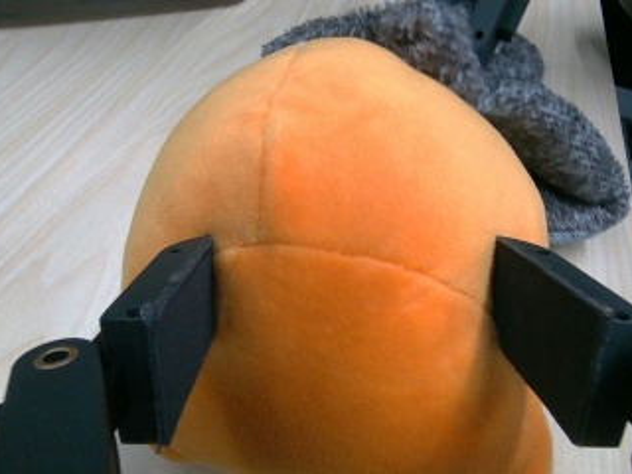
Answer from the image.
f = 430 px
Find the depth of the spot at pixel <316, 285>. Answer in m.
0.08 metres

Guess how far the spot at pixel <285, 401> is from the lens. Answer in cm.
9 centimetres

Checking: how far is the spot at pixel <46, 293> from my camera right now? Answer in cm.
17 centimetres

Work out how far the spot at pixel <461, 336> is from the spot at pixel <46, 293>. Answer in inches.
6 inches

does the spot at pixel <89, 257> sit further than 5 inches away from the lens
yep

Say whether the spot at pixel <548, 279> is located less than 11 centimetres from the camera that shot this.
yep

